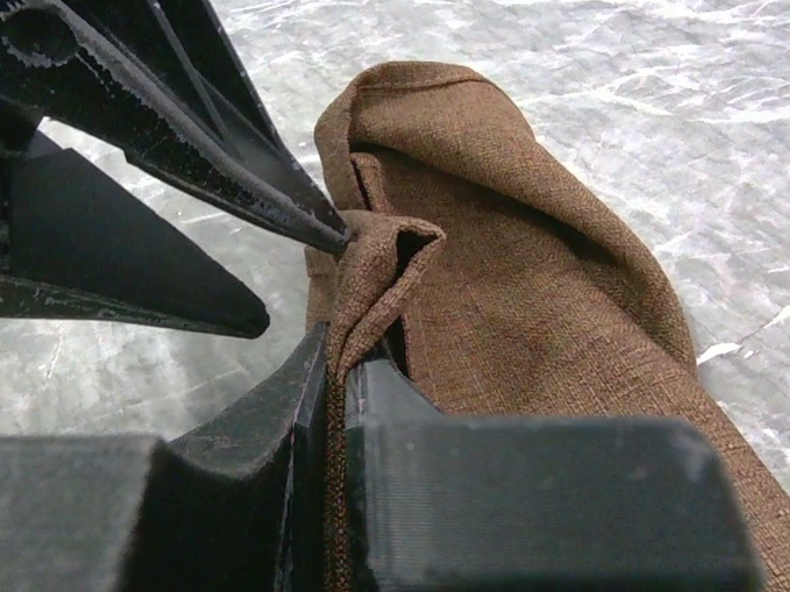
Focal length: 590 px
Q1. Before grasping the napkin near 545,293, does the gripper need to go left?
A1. Nope.

